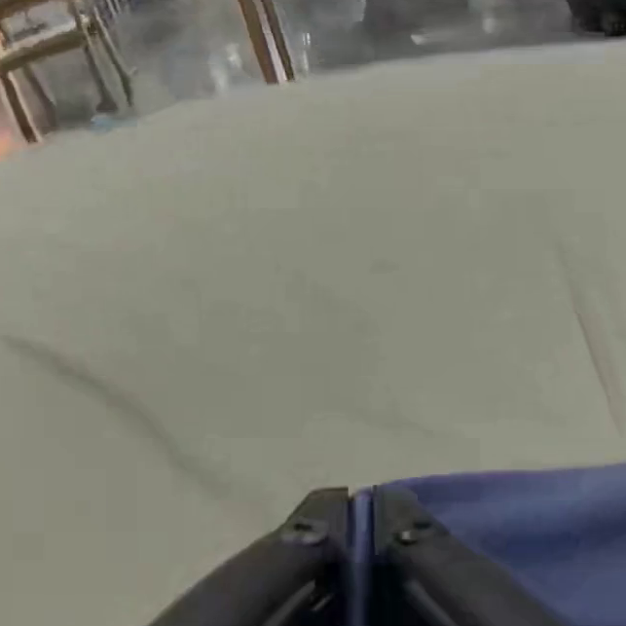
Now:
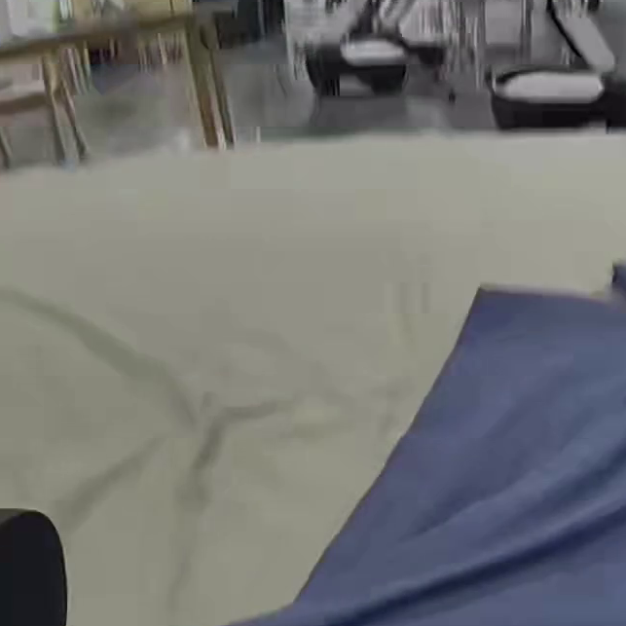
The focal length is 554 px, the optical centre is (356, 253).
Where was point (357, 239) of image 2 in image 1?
[493, 216]
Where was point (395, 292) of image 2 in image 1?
[569, 310]
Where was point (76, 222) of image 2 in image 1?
[116, 208]
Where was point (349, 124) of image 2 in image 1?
[409, 21]
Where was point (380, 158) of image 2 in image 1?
[485, 81]
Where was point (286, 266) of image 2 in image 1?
[406, 268]
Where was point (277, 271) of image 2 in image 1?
[395, 278]
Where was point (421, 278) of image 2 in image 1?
[596, 282]
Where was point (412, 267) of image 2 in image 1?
[579, 261]
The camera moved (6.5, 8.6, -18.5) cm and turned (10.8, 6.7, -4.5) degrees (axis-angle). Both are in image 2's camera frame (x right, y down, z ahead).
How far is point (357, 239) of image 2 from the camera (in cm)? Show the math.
Same point in image 1: (493, 216)
Lens distortion: small
Without the rotation = (493, 216) rotated by (-10.8, -6.7, 4.5) degrees = (425, 329)
Shift in y = 329 - 239 = 90 px
Pixels from centre = 329 - 253 = 76 px
Depth = (focal length * move down - pixels from centre * move ahead) / shift = (554 * 8.6 - 76 * (-18.5)) / 90 = (4764.4 - (-1406)) / 90 = 6170.4 / 90 = 68.6 cm
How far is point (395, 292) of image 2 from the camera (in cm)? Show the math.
Same point in image 1: (569, 310)
Lens distortion: too large to triangulate
Depth by eye ≈ 57.4 cm
